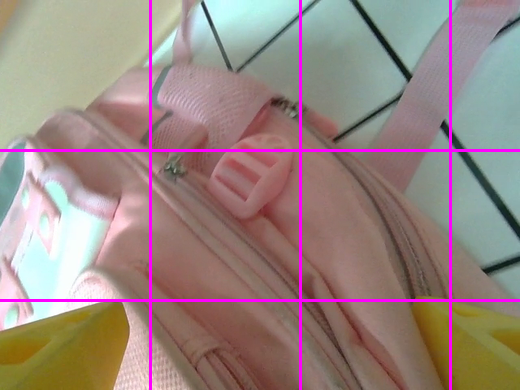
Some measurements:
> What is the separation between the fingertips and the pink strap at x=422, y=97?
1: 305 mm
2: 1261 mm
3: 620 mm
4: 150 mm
4
